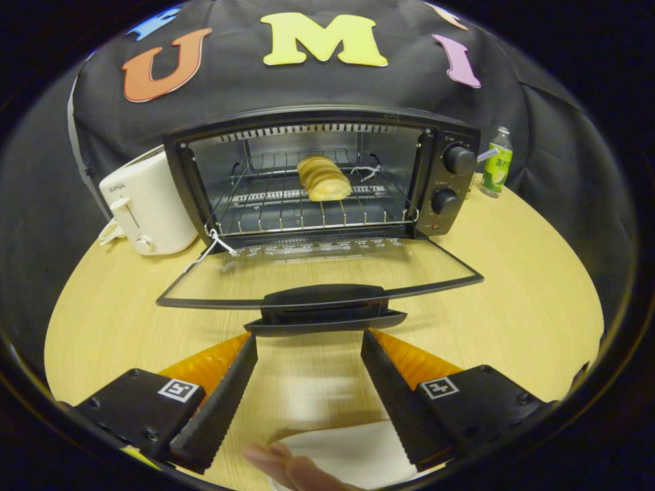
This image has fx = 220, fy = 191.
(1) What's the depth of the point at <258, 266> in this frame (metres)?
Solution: 0.249 m
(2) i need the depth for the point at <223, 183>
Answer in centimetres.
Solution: 24.8 cm
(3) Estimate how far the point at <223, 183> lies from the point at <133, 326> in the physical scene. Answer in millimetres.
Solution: 235 mm
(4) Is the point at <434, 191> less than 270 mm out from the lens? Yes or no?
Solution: yes
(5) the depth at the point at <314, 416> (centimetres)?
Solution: 12.2 cm
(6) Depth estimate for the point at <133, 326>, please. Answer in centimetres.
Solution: 17.0 cm
